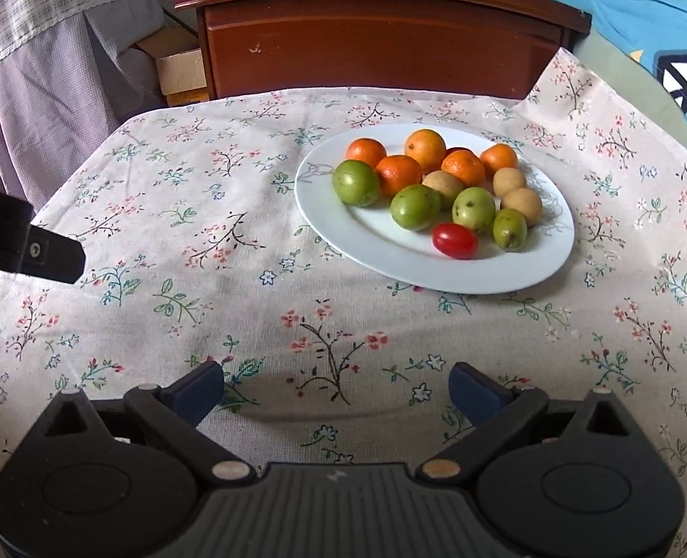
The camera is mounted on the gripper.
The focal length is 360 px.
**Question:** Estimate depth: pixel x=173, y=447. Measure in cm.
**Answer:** 6.0

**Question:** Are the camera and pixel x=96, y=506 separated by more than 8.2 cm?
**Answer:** no

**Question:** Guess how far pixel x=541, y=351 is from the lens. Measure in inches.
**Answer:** 6.5

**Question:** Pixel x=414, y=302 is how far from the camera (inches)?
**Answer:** 7.4

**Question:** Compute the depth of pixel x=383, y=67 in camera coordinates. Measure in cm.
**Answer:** 37.0

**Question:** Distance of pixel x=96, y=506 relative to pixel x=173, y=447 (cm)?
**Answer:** 2.3

